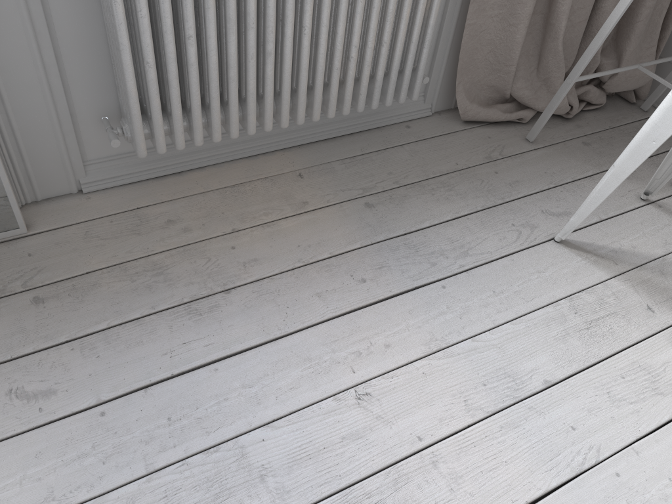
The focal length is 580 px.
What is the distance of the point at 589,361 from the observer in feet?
4.27

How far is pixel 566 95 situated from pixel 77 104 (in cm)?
147

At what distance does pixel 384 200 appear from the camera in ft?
5.32

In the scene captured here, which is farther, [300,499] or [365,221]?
[365,221]

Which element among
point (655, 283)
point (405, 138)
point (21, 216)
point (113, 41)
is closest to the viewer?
point (113, 41)

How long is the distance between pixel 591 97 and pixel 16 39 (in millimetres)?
1777

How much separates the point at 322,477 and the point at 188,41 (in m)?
0.95

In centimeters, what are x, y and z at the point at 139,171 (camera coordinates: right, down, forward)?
(-53, -21, 157)

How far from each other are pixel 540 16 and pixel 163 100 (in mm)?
1150

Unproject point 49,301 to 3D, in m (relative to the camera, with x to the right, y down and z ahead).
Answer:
(-0.62, 0.11, 1.27)

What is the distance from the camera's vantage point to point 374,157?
1.76 metres

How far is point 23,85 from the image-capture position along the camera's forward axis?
128cm

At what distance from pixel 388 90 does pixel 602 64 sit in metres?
0.84

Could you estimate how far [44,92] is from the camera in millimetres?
1304

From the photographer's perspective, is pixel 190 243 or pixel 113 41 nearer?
pixel 113 41

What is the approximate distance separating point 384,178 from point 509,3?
2.04 ft

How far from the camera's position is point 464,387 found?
122 centimetres

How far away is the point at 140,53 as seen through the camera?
1.28 metres

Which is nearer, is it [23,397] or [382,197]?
[23,397]

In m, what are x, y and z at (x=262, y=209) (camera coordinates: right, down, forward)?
(-0.19, -0.11, 1.54)

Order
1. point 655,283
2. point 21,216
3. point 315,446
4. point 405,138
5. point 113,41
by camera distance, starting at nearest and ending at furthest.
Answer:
point 315,446 → point 113,41 → point 21,216 → point 655,283 → point 405,138

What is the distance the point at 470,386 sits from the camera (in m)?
1.22

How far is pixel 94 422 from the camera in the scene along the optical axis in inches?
42.8
